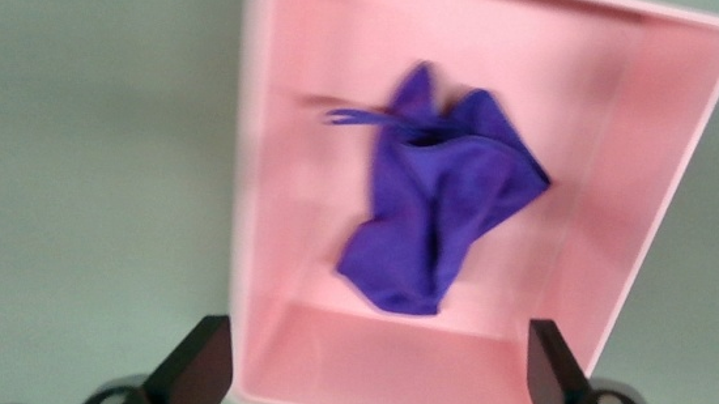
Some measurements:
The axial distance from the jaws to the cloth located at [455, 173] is 19.0 cm.
